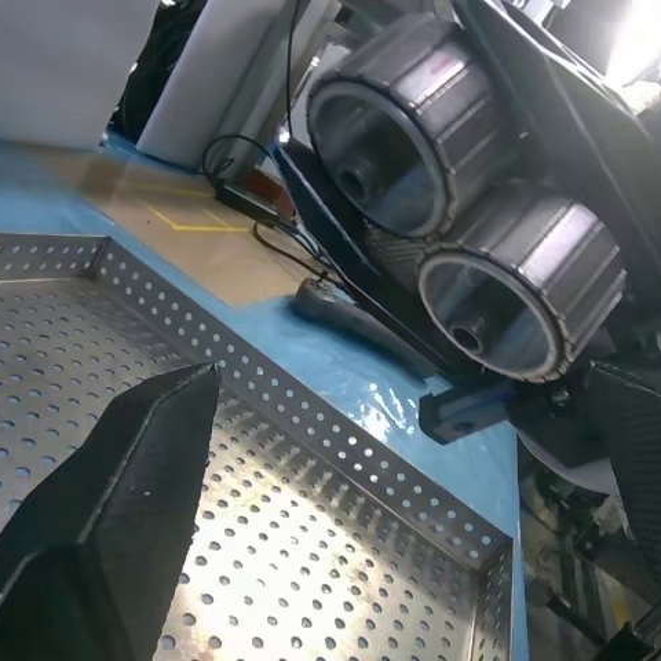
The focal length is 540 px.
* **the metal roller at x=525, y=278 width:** 3.4 cm
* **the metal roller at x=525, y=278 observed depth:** 9.0 cm
